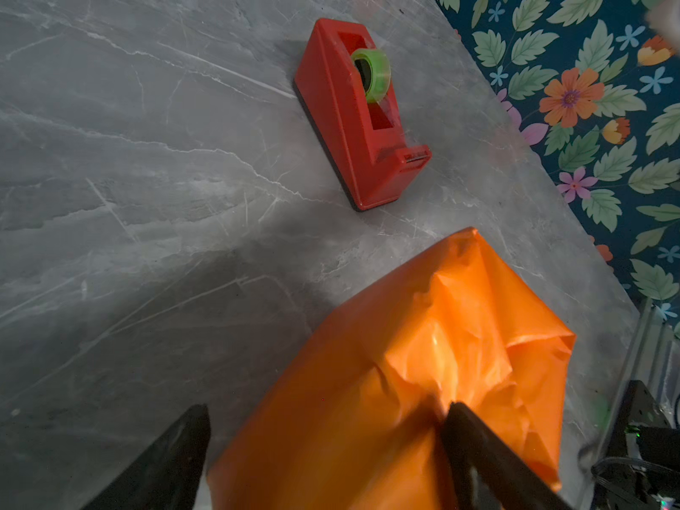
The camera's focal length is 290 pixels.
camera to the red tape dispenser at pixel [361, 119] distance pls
0.239 m.
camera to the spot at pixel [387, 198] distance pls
0.275 m.
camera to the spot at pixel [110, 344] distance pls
0.155 m.
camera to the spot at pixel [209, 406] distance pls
0.167 m.
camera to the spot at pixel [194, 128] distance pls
0.222 m.
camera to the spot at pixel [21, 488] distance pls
0.124 m.
